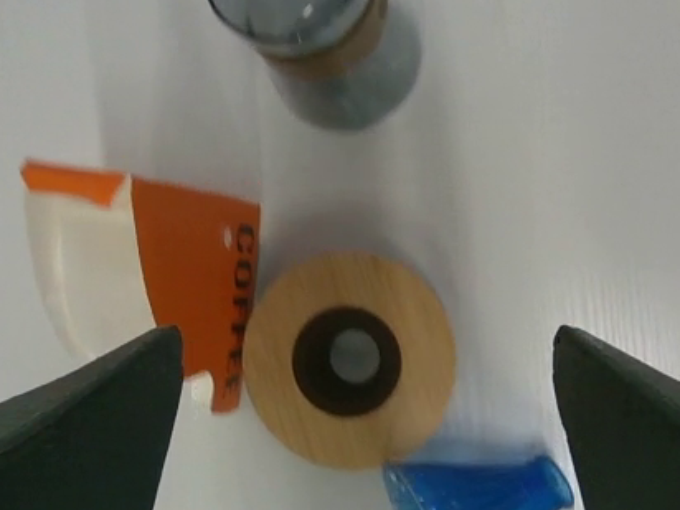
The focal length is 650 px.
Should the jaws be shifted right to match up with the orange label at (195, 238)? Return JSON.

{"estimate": false}

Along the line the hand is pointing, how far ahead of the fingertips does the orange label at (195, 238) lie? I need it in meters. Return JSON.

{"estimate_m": 0.126}

